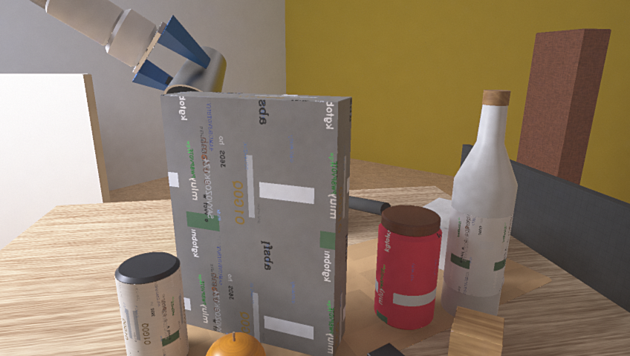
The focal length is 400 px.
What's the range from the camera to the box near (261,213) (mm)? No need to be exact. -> 438mm
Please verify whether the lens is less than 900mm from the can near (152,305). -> yep
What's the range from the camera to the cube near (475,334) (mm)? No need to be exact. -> 430mm
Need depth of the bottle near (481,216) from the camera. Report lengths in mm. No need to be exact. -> 489mm
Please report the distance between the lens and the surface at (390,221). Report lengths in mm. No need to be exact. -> 486mm
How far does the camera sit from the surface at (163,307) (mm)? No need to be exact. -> 418mm
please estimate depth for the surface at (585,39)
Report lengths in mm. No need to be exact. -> 1520mm
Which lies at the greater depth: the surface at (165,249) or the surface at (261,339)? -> the surface at (165,249)
